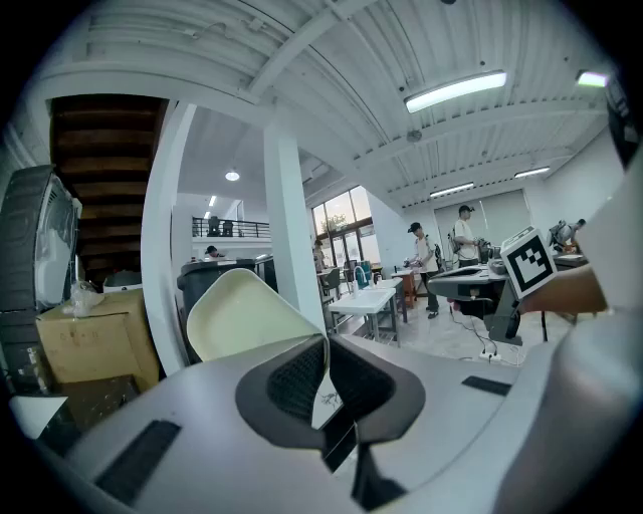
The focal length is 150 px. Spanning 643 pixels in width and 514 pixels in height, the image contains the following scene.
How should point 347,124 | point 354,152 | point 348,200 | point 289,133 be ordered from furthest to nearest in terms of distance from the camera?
1. point 348,200
2. point 354,152
3. point 347,124
4. point 289,133

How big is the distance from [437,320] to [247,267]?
2838 mm

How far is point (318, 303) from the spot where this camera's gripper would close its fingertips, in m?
1.06

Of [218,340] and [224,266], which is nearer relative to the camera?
[218,340]

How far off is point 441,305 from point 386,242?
306.5 centimetres

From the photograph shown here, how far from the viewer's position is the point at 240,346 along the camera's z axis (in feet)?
0.39

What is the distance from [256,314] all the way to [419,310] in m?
3.48

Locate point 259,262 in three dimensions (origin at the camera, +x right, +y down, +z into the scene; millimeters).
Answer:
(-642, 44, 1477)

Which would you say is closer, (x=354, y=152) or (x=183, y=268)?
(x=183, y=268)

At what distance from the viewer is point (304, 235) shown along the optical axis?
1.13 m

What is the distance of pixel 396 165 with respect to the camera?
2.55 meters

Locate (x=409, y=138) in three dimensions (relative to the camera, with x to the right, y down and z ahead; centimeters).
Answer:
(107.9, -150.6, 144.9)

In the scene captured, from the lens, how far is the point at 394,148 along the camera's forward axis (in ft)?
6.27

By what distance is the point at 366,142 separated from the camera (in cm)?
193.2

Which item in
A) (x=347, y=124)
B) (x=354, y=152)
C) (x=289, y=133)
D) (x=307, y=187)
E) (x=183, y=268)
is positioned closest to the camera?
(x=183, y=268)

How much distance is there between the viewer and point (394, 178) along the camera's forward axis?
306.6cm

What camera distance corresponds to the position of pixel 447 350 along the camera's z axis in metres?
1.28

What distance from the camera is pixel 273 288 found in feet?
4.48

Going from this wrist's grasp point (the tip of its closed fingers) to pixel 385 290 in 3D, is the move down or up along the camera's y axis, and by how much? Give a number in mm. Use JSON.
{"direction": "down", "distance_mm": 334}

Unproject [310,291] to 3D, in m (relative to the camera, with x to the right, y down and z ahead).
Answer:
(-0.087, 0.245, 1.090)

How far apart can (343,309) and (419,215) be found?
5080mm

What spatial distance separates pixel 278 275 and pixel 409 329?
7.151 feet

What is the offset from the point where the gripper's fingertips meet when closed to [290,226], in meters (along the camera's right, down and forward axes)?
(-0.234, -0.278, 0.934)

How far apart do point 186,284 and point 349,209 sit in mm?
5686

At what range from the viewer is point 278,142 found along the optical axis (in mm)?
1064

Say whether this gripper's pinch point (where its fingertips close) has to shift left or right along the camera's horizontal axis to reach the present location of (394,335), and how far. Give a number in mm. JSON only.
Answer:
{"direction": "right", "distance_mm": 950}

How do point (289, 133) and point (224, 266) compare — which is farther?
point (289, 133)
